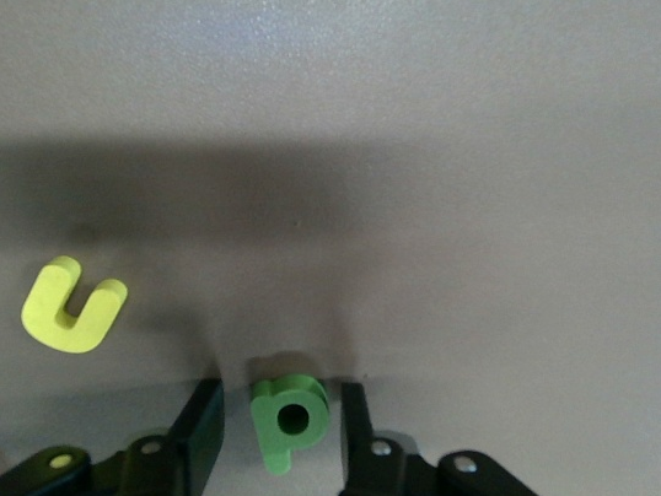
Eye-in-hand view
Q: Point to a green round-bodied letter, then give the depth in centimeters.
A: (289, 419), 16 centimetres
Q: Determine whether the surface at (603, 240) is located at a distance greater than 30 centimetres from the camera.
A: No
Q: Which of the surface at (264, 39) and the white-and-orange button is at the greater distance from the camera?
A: Not in frame
